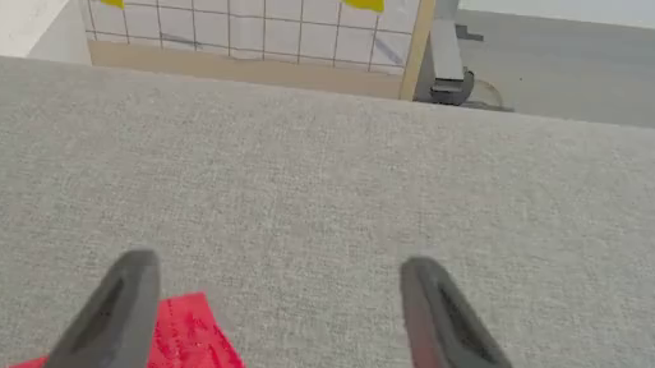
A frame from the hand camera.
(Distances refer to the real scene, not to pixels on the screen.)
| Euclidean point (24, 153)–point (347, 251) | 6.1 inches |
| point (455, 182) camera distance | 11.8 inches |
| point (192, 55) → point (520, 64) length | 21.1 inches |
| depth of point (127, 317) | 3.4 inches |
